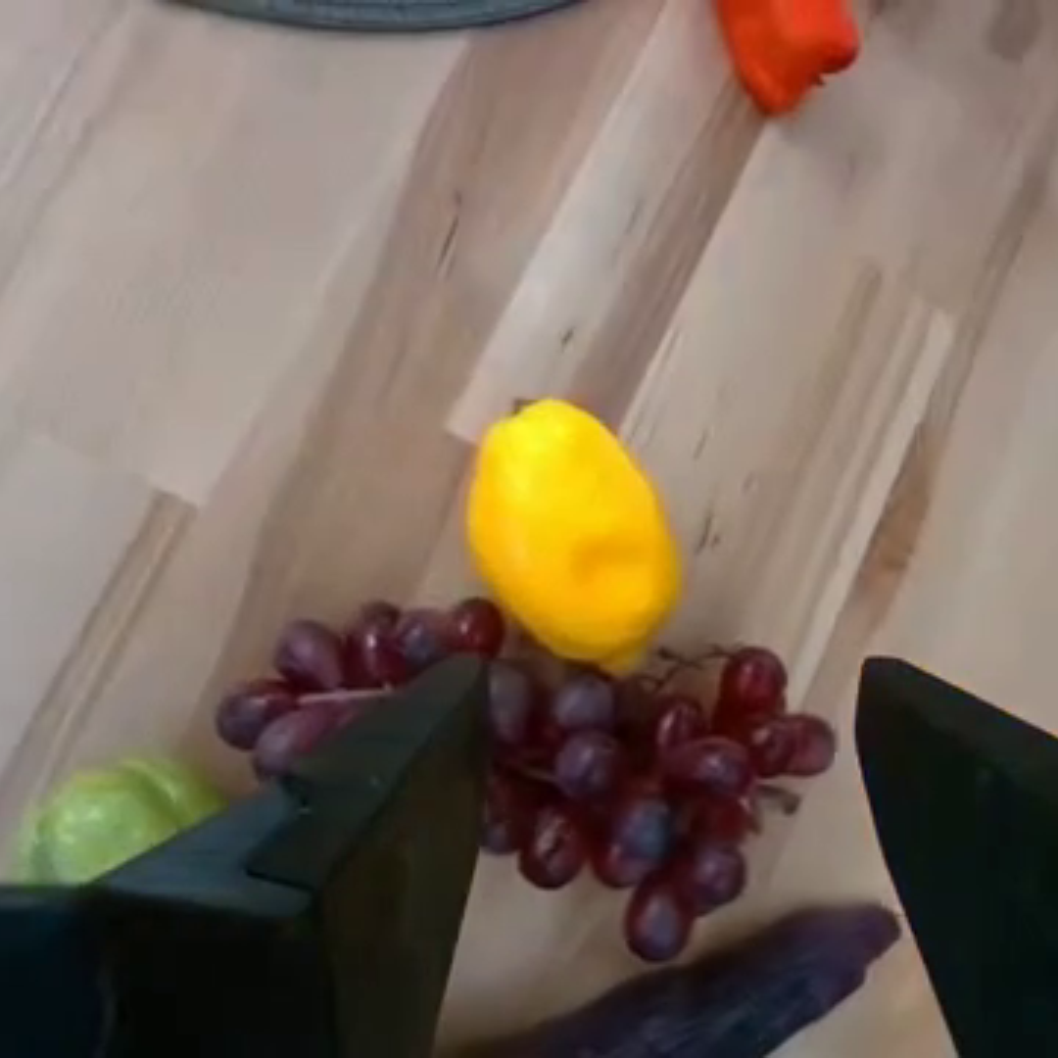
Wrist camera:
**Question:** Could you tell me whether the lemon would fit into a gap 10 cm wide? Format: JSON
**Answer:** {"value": true}

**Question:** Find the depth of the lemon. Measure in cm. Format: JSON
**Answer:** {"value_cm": 22.3}

